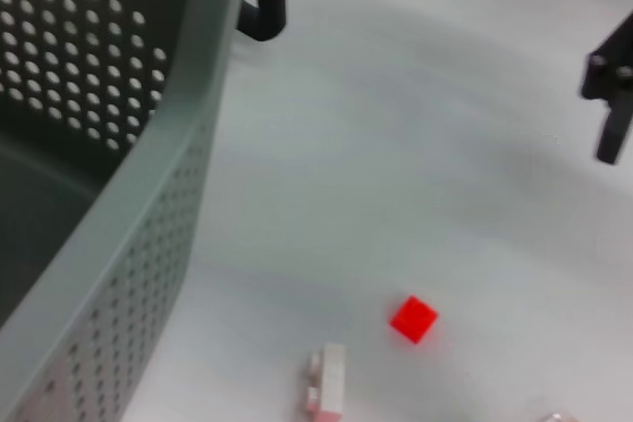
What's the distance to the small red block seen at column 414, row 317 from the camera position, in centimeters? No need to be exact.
About 32 cm
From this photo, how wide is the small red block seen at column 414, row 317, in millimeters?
About 15 mm
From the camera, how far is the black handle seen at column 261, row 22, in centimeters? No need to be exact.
About 39 cm
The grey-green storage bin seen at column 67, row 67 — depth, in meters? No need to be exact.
About 0.29 m
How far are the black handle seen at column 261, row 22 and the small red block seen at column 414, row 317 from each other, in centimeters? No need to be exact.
About 19 cm
